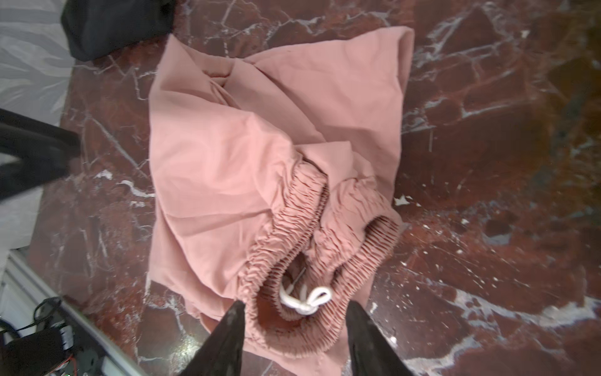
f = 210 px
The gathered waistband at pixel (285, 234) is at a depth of 18.7 centimetres.
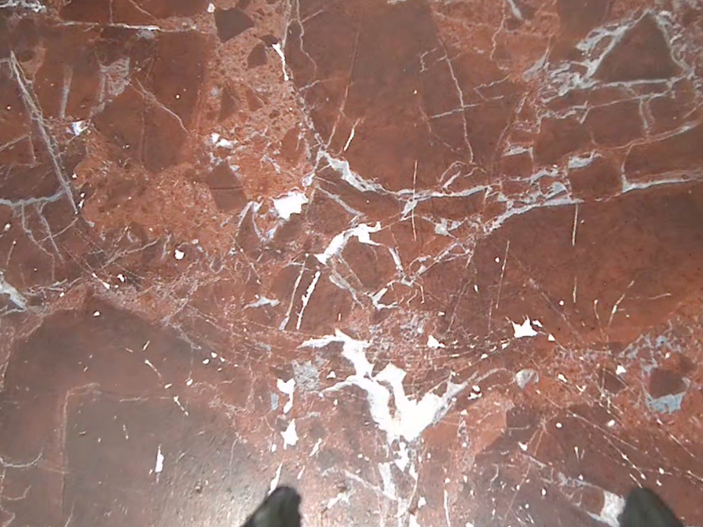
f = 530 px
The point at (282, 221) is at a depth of 33.7 centimetres.
